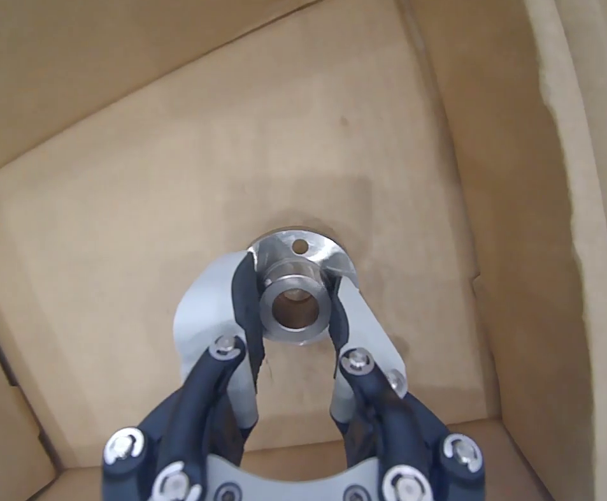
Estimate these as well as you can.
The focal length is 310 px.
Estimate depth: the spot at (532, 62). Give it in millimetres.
71
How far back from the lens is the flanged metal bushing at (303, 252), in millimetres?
137
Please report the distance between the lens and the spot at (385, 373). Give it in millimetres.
88
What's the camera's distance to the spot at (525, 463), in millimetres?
114
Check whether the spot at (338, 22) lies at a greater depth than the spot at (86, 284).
No
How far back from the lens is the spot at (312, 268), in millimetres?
128
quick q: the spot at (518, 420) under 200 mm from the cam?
Yes
